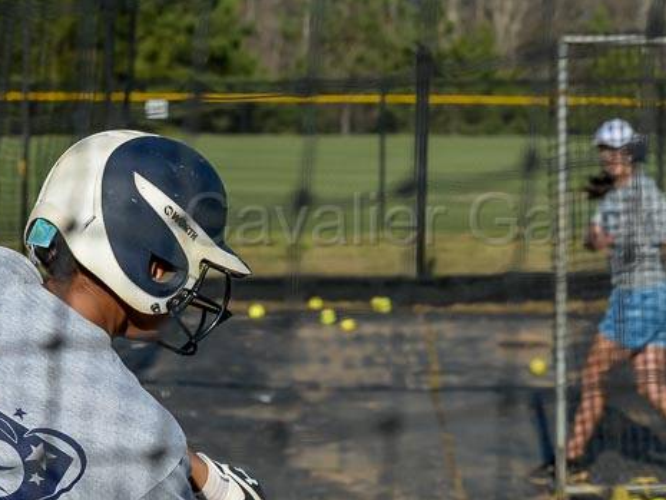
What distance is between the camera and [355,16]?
1244 cm

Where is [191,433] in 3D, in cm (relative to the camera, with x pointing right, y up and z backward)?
(-71, -92, -797)

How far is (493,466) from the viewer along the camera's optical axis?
727cm

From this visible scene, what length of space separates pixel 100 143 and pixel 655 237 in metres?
4.74

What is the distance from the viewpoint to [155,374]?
935 cm

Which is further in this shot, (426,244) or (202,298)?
(426,244)

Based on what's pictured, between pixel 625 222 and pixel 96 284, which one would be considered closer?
pixel 96 284

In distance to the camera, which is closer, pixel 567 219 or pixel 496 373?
pixel 567 219

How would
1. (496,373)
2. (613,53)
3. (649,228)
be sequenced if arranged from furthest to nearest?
(613,53)
(496,373)
(649,228)

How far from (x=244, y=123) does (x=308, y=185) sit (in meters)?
3.12

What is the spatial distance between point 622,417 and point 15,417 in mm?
5842

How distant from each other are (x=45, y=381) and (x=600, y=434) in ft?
18.5

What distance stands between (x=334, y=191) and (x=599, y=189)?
367 inches

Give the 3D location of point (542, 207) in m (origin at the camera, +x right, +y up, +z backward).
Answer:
(2.03, 0.42, -15.07)

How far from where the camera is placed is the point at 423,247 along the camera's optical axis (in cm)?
1248

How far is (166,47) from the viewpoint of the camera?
1331 cm

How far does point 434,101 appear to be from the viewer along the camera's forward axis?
13866mm

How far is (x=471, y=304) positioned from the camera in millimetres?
12655

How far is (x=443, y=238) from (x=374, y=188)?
39.3 inches

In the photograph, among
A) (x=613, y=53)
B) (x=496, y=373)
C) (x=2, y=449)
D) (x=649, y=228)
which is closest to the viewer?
(x=2, y=449)

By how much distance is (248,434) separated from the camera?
794cm

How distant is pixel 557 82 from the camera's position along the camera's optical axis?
640cm

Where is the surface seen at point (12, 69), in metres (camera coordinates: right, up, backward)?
(-1.91, 1.08, -9.48)
